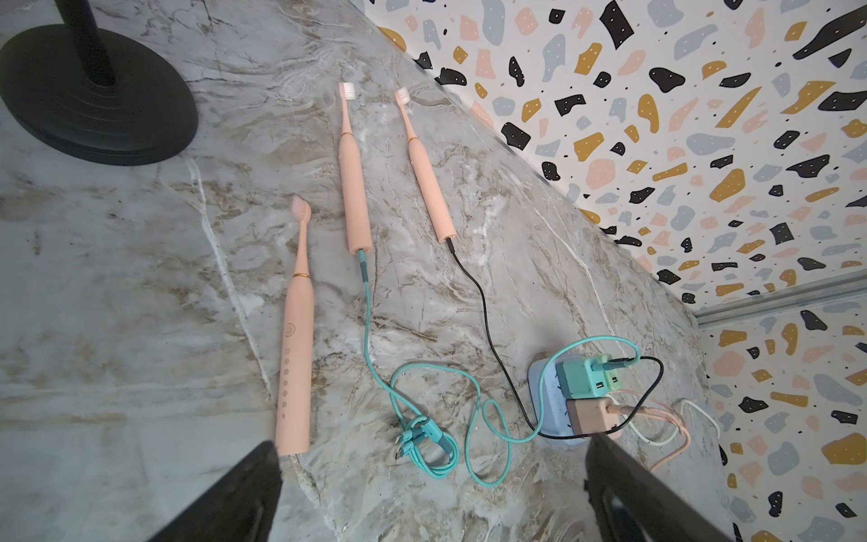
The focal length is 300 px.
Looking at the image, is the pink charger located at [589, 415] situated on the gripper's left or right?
Right.
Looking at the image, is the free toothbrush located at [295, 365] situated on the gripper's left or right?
Left.
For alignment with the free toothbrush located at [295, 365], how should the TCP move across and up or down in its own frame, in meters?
Left 0.107 m, down 0.078 m.
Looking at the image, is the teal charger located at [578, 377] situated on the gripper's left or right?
Right.
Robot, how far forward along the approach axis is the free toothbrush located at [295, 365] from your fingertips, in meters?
Approximately 0.127 m.
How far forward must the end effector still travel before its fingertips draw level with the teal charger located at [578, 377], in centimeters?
Approximately 20.4 cm.
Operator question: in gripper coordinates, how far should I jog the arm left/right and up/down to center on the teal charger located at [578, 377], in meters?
Right 0.173 m, down 0.163 m.
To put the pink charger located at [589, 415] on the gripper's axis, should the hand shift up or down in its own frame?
Down.
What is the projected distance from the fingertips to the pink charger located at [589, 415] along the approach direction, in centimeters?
Approximately 18.1 cm.
